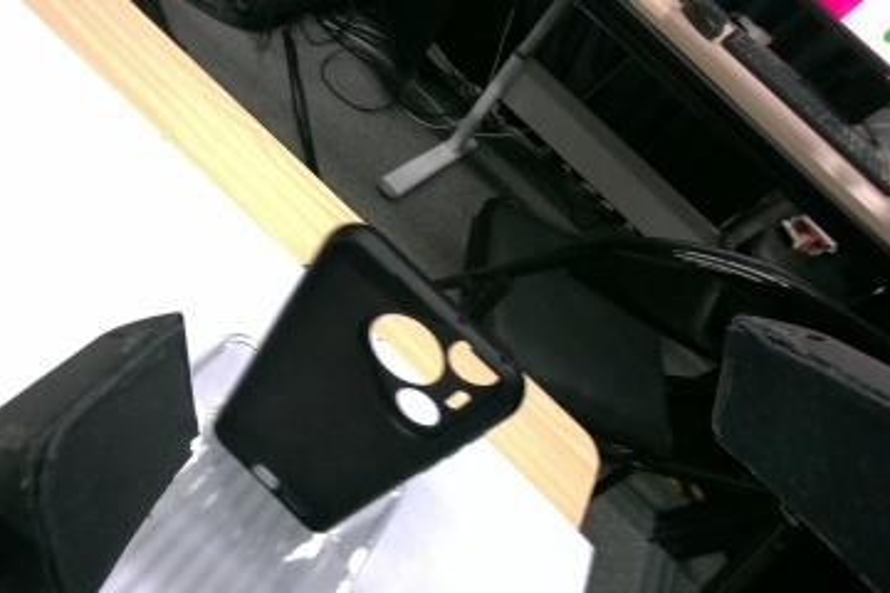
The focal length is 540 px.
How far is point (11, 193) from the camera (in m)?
0.29
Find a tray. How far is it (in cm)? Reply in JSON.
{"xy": [216, 520], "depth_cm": 25.3}
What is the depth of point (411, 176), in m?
1.53
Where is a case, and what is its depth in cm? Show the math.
Pixel: (337, 399)
Endpoints: (277, 317), (433, 464)
Apparent size = √((433 - 277)² + (464 - 317)²) = 214 px
Real size ≈ 7.9 cm
Distance = focal length × real size / apparent size = 540 × 7.9 / 214 = 19.9 cm
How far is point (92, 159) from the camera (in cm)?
32.6
